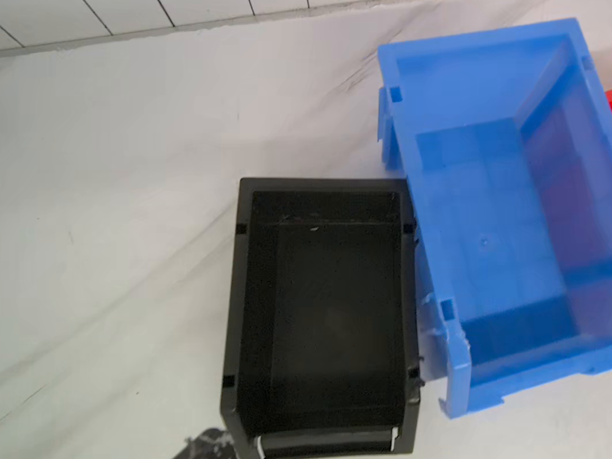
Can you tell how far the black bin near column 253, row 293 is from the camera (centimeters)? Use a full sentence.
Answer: The camera sees the black bin near column 253, row 293 at a depth of 28.1 centimeters.
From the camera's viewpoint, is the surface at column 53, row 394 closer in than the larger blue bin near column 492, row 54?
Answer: Nope
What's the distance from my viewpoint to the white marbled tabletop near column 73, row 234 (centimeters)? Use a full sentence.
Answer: The camera is separated from the white marbled tabletop near column 73, row 234 by 37.5 centimeters.
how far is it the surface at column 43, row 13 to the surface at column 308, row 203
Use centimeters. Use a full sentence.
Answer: From the surface at column 43, row 13 to the surface at column 308, row 203 it is 27.8 centimeters.
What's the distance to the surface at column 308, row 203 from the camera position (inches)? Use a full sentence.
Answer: From the viewpoint of this photo, the surface at column 308, row 203 is 11.5 inches away.
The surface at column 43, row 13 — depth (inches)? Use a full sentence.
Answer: The surface at column 43, row 13 has a depth from the camera of 15.2 inches.
